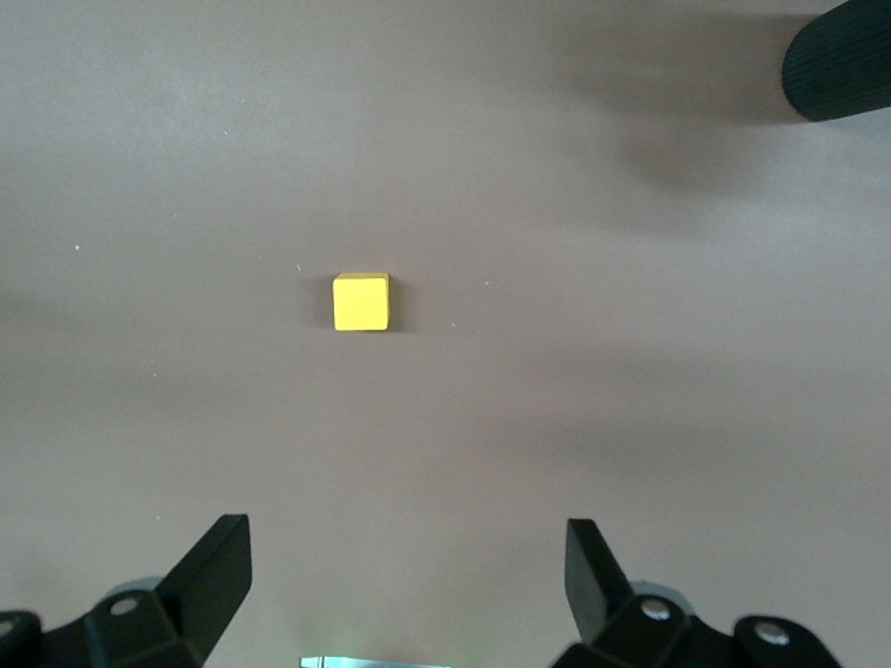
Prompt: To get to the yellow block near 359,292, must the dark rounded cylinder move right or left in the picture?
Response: Left

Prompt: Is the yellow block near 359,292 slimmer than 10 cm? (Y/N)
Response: Y

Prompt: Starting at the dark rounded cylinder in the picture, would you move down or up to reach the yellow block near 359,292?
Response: Down

